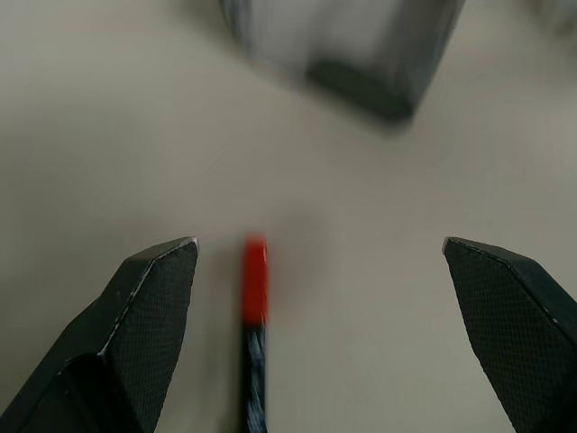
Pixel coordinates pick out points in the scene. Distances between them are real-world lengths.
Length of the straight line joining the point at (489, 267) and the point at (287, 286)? 76 millimeters
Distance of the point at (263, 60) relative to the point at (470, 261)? 137 millimeters
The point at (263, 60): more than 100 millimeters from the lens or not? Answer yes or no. yes
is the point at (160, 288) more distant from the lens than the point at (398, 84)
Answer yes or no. no
